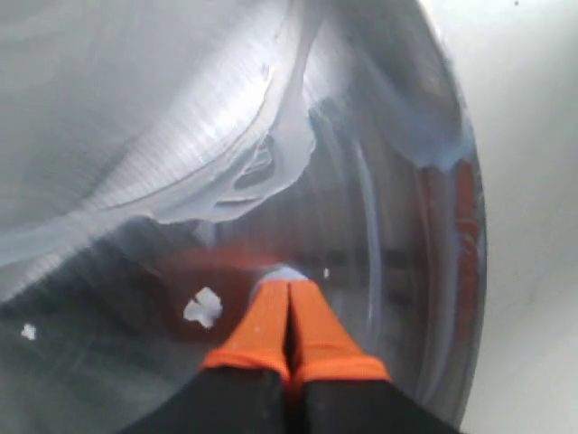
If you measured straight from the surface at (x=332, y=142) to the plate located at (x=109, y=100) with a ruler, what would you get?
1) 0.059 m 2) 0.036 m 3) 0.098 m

1

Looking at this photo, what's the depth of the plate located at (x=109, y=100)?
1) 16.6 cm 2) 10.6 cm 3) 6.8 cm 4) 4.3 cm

2

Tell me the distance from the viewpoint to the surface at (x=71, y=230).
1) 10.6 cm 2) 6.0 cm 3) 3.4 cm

1

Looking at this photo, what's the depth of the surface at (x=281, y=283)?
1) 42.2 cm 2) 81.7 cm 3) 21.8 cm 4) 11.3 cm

4

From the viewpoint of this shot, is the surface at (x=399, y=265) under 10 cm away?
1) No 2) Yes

1

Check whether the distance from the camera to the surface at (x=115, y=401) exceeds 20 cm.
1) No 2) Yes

1

